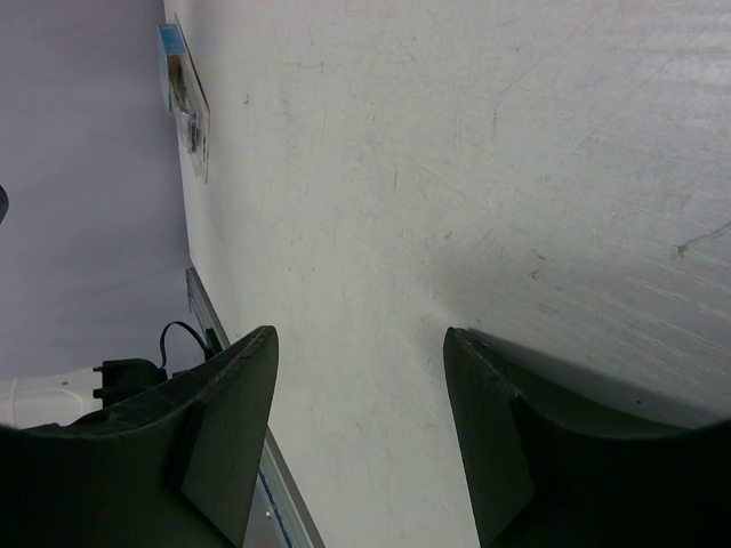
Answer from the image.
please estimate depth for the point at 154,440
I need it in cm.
6.6 cm

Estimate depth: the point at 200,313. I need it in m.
0.713 m

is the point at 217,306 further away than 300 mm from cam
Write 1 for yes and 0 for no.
1

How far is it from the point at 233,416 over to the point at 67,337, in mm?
804 mm

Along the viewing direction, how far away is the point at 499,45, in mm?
116 mm

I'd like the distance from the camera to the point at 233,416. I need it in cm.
10.2 cm

